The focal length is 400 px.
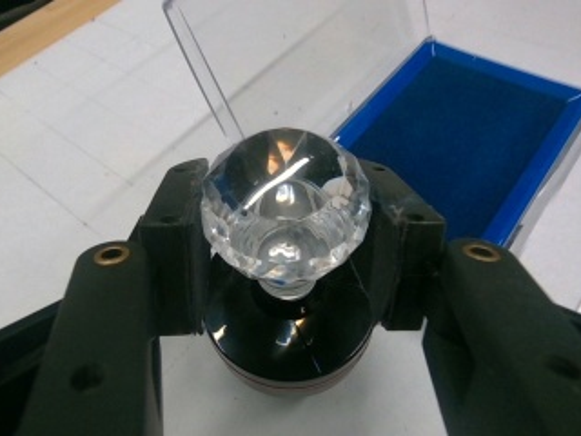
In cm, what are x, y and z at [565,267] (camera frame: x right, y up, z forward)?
(10.8, -2.0, 16.5)

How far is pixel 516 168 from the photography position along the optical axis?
174 millimetres

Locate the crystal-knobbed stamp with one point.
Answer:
(285, 238)

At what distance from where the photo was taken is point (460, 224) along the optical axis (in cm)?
15.9

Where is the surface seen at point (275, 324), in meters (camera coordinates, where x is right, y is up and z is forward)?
(-0.004, -0.027, 0.101)

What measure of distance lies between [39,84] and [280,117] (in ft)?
0.545

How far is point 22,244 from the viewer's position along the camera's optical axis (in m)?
0.178

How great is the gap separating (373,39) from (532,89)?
0.098m

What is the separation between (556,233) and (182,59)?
22.7 centimetres

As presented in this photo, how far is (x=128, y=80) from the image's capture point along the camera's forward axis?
243 mm

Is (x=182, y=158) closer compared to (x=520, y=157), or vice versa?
(x=520, y=157)

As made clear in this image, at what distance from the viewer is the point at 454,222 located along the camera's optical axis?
160mm

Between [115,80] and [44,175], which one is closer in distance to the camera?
[44,175]

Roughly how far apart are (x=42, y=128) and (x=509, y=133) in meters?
0.249

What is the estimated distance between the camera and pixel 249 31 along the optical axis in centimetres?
26.6

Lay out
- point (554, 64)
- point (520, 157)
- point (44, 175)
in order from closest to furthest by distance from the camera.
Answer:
1. point (520, 157)
2. point (44, 175)
3. point (554, 64)

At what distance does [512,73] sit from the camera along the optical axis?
20.5cm

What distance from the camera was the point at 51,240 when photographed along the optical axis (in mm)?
178
